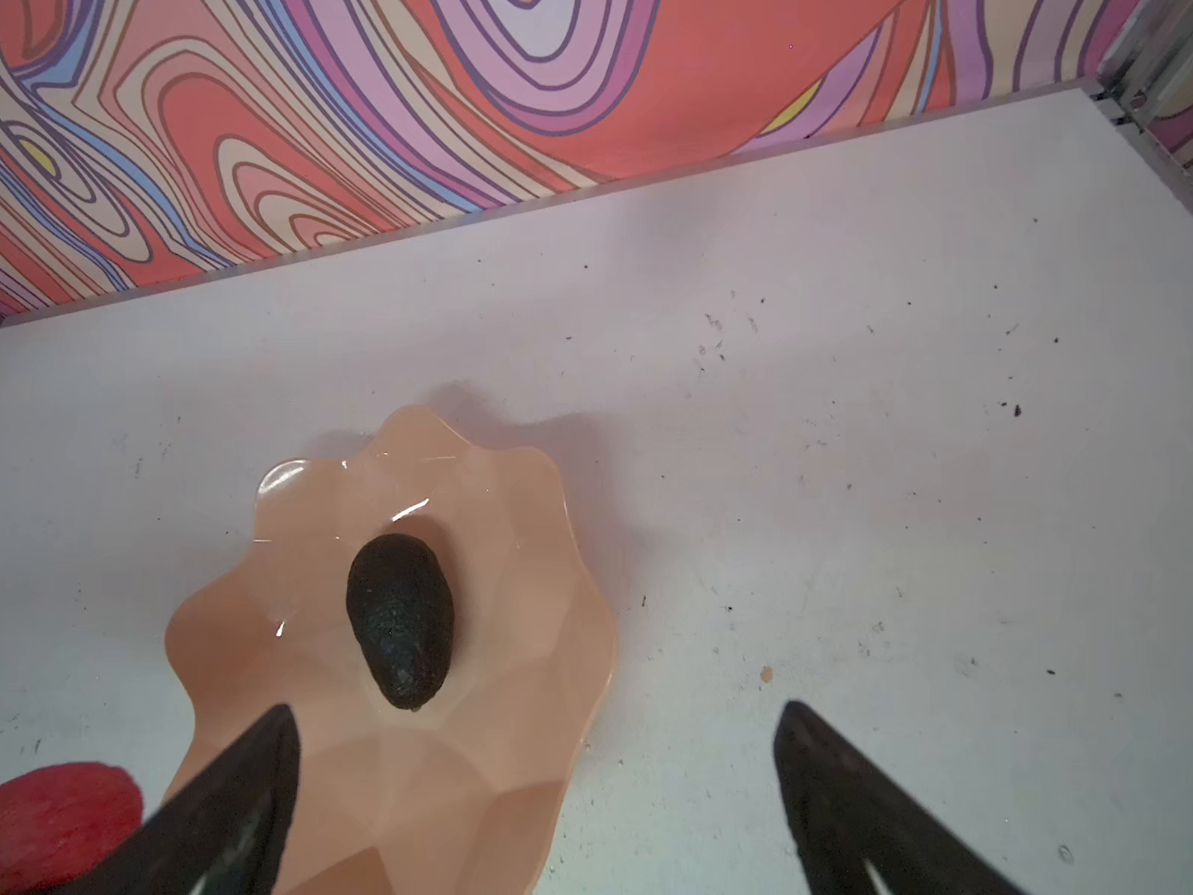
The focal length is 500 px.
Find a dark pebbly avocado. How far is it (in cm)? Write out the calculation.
Location: (400, 597)
Endpoints: (372, 541), (436, 692)
Apparent size = √((436 − 372)² + (692 − 541)²) = 164 px
Physical size ≈ 8.8 cm
Depth = focal length × physical size / apparent size = 500 × 8.8 / 164 = 26.8 cm
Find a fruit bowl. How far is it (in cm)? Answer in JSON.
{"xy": [430, 790], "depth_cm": 27.1}
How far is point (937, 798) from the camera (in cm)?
23.5
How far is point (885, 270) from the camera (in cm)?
36.3
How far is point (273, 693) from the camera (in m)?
0.31
